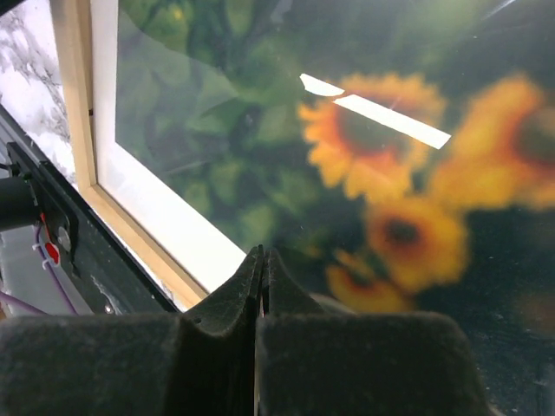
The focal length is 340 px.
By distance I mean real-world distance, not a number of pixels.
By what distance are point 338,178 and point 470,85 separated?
51mm

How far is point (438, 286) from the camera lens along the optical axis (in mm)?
113

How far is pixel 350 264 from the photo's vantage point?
0.440 feet

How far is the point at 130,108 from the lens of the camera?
0.679 feet

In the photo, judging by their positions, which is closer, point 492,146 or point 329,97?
point 492,146

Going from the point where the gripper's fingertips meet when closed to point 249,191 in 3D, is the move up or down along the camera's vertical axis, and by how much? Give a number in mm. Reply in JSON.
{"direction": "up", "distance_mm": 29}

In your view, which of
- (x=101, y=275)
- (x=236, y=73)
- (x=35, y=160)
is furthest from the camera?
(x=35, y=160)

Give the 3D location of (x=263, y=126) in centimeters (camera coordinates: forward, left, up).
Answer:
(14.2, 0.7, 3.5)

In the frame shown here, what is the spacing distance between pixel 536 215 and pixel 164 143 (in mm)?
176

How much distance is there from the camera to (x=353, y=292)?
5.41 inches

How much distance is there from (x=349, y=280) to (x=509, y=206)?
0.064 meters

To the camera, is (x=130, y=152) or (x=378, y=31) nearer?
(x=378, y=31)

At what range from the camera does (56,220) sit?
1.279 feet

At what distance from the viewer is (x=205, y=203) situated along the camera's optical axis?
187mm

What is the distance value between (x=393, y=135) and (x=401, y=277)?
0.050m

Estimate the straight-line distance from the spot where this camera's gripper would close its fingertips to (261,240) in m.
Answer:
0.017

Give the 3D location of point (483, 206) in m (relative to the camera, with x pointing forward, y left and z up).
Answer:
(0.097, -0.058, 0.001)

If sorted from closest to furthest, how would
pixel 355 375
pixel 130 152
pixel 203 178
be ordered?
pixel 355 375, pixel 203 178, pixel 130 152

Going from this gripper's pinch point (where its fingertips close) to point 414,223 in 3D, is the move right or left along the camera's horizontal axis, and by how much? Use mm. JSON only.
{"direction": "right", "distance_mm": 50}

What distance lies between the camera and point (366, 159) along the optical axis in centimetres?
11.6

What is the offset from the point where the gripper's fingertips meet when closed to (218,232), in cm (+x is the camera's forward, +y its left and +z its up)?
(3.9, 2.8, 0.7)

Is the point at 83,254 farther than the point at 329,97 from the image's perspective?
Yes

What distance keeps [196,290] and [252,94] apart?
5.41 inches

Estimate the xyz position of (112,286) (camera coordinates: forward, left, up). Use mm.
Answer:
(345, 172, -78)

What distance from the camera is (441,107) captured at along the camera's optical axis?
9.6 cm

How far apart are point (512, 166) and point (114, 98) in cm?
21.9

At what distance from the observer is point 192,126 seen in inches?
6.81
